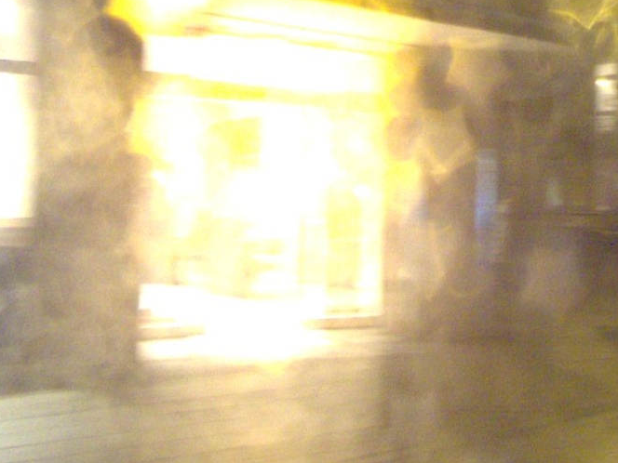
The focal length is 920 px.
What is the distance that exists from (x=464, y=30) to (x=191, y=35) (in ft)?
8.69

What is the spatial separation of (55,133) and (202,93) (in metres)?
1.82

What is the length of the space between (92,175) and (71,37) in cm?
108

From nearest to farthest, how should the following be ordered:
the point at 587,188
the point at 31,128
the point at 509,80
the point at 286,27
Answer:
the point at 31,128
the point at 286,27
the point at 509,80
the point at 587,188

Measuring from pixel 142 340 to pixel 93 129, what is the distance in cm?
177

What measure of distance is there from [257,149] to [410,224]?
353 inches

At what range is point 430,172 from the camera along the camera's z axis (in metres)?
9.54

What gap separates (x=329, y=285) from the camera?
969cm

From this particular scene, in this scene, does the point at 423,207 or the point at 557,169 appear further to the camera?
the point at 557,169

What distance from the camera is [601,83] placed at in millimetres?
36461

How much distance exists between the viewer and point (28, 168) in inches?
289

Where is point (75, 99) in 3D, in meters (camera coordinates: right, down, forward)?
(-1.89, -1.03, 7.48)

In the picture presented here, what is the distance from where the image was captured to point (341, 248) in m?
9.73

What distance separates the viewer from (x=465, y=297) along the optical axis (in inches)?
389

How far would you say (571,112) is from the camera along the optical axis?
119 ft

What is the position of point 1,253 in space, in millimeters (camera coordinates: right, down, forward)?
(-2385, 154, 7232)

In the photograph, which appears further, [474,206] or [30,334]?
[474,206]

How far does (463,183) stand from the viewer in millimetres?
9823

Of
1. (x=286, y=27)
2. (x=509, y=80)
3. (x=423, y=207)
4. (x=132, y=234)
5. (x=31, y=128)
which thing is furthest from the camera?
(x=509, y=80)

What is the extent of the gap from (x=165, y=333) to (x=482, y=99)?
4.19m

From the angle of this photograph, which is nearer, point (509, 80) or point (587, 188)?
point (509, 80)

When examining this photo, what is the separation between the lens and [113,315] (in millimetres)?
7729

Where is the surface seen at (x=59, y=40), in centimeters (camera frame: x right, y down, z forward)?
(-200, -148, 738)
